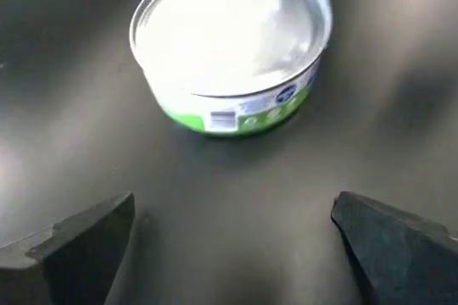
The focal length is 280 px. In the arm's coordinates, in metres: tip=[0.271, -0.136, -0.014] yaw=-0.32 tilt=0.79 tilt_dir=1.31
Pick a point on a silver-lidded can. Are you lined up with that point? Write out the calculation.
Silver-lidded can: at (259, 52)
Spot straight below the gripper: (238, 203)
Gap right in the image ≈ 0.008 m
Gap up in the image ≈ 0.045 m
Image right, in the arm's axes = (cos(yaw), sin(yaw)) = (cos(-0.32), sin(-0.32)) = (0.949, -0.315)
Image up, in the arm's axes = (-sin(yaw), cos(yaw)) = (0.315, 0.949)
Move = gap right · image right + gap up · image up = 0.008 · (0.949, -0.315) + 0.045 · (0.315, 0.949) = (0.022, 0.040) m
New position = tip + move = (0.271, -0.136) + (0.022, 0.040) = (0.293, -0.096) m
Length of the move = √(0.022² + 0.040²) = 0.046 m
Lined up (within 0.02 m)? 0.046 ≥ 0.02, so no
